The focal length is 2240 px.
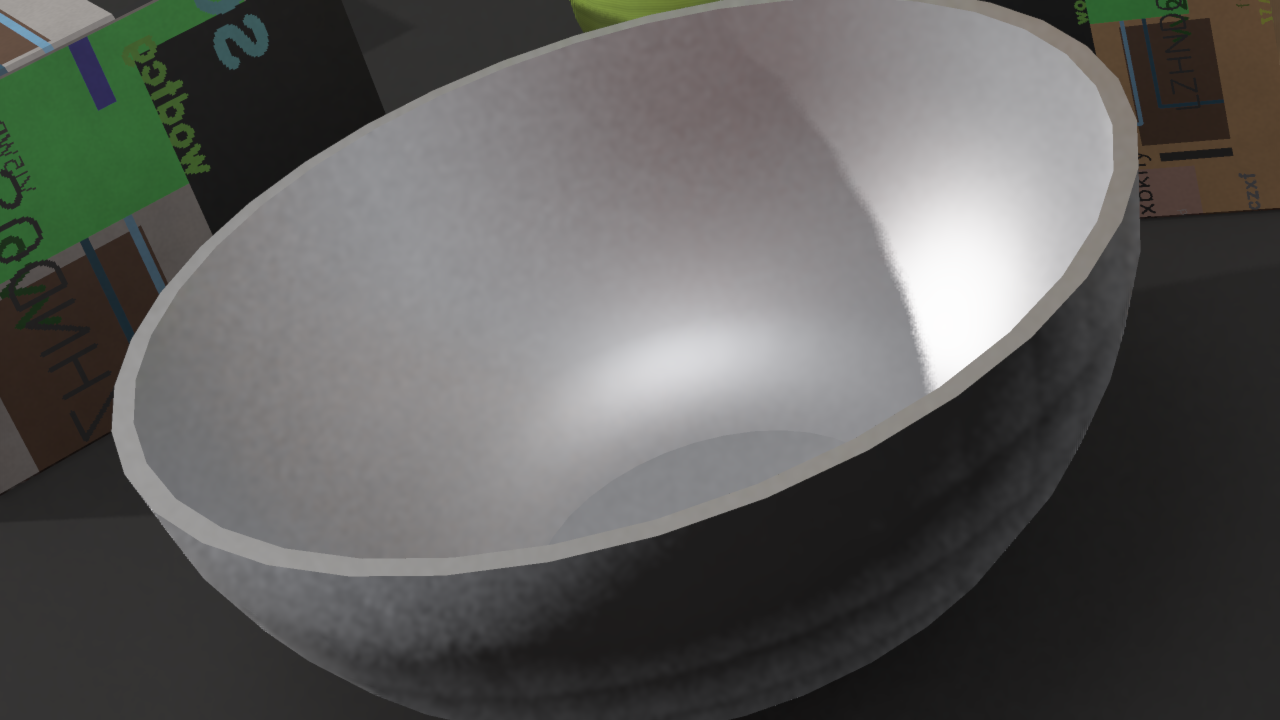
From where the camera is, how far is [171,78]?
1.291ft

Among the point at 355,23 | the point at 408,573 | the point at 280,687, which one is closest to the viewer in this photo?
the point at 408,573

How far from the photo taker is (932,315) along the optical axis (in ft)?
1.10

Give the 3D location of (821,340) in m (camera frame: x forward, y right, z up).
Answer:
(0.346, 0.028, 0.003)

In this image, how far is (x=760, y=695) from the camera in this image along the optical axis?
0.27 m

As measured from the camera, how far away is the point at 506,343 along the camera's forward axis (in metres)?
0.35

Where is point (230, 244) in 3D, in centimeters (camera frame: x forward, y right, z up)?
(32.9, -6.0, 1.7)

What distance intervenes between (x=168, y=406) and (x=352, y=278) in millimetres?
48

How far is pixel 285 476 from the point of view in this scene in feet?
1.06

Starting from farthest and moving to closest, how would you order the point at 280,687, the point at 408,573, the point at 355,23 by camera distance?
the point at 355,23, the point at 280,687, the point at 408,573

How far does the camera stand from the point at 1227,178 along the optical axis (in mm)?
358

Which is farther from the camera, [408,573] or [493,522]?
[493,522]

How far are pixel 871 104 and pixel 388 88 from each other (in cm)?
19.2

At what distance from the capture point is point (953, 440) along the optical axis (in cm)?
24.3

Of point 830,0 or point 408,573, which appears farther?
point 830,0

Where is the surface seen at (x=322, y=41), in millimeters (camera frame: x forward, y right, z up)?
(406, -58, 58)

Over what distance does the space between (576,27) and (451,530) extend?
0.652ft

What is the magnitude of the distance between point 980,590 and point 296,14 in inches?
6.85

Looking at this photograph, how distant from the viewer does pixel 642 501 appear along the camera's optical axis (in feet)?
1.10

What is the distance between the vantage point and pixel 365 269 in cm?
34.6

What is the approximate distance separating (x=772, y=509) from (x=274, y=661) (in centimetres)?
12.4

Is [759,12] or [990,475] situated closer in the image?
[990,475]

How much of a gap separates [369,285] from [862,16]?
0.281 feet
